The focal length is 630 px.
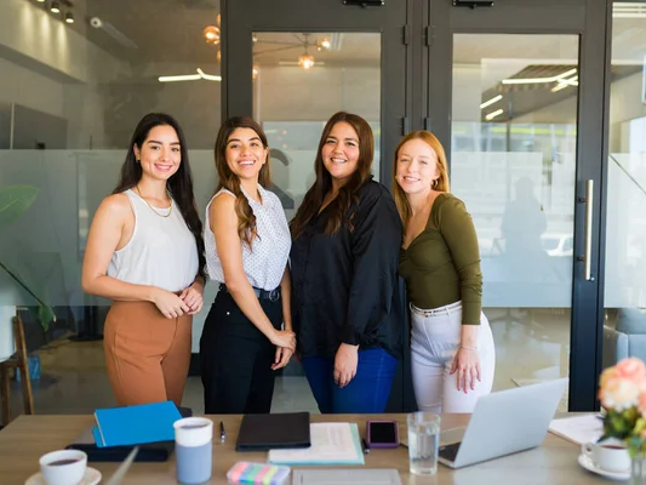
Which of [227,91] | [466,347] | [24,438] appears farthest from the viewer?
[227,91]

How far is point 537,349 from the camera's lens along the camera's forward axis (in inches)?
132

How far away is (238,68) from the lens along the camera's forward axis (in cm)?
315

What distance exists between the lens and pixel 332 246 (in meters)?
2.23

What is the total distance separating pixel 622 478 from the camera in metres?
1.36

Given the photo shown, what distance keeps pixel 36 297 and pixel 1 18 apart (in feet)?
4.78

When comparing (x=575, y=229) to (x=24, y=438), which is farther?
(x=575, y=229)

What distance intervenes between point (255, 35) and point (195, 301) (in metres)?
1.55

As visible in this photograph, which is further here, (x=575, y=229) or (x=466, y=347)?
(x=575, y=229)

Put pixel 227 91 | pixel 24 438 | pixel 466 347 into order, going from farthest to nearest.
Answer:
pixel 227 91 → pixel 466 347 → pixel 24 438

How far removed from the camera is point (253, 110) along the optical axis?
317 cm

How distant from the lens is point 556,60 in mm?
3242

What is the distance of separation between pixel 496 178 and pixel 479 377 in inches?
54.7

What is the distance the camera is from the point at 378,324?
221cm

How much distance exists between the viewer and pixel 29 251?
3300 millimetres

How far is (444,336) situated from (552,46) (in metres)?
1.82

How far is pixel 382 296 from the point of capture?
2.19 meters

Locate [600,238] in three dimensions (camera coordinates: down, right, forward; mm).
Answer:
(-22, 1419, 3266)

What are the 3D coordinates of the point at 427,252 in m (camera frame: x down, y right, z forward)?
(0.04, 0.36, 2.22)

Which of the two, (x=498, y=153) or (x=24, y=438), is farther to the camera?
(x=498, y=153)

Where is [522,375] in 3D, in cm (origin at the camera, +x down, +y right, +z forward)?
(70, 106, 337)

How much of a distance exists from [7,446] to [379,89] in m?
2.34

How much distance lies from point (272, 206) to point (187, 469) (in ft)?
3.91
